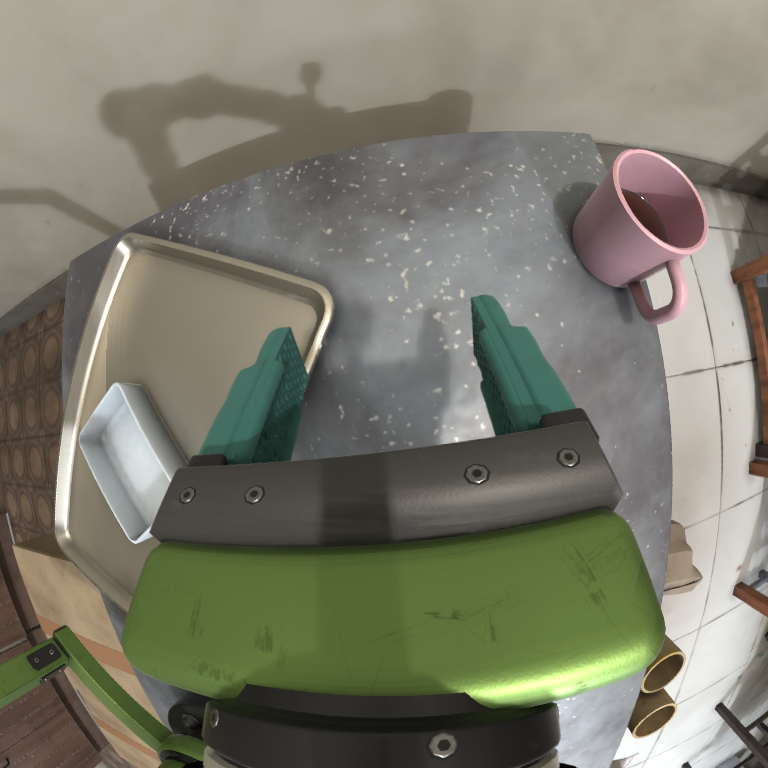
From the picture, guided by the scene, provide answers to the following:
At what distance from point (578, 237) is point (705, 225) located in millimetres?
102

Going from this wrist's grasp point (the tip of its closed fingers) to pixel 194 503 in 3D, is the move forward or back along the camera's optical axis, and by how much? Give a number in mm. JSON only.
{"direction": "back", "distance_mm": 87}

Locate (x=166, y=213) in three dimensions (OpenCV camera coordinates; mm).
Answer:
(-226, -177, 290)

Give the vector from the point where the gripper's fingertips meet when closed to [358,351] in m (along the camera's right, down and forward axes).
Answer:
(-0.019, -0.004, 0.106)

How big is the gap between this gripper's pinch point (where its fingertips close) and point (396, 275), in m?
0.122

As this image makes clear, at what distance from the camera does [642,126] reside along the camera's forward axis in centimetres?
49.6

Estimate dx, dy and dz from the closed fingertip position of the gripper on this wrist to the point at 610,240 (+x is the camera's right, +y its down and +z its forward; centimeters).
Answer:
(15.0, -7.5, 3.6)

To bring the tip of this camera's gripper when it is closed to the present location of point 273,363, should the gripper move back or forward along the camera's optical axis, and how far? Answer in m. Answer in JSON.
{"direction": "back", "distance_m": 0.027}

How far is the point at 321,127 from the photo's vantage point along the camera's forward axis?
1.781 ft

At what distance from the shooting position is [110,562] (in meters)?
0.280

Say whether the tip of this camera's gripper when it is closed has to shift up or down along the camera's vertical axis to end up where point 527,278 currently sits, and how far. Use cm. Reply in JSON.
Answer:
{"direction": "up", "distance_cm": 6.0}

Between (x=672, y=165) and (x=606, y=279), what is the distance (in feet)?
0.348

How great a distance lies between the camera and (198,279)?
0.910ft

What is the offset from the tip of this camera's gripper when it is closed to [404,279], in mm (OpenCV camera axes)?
(15, -58, 104)

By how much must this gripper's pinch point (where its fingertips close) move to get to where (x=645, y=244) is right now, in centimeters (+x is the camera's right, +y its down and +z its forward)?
(15.9, -6.5, 1.0)

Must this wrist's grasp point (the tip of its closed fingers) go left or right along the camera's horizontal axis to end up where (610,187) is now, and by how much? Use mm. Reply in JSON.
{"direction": "right", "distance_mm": 140}

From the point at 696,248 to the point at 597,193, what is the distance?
0.077 metres

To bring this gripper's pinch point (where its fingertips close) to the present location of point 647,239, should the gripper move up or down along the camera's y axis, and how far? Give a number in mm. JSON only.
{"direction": "up", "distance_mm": 66}

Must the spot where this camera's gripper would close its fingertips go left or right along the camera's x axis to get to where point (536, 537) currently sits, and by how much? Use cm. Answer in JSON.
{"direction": "right", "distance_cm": 2.4}

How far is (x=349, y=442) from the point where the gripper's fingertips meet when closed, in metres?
0.123
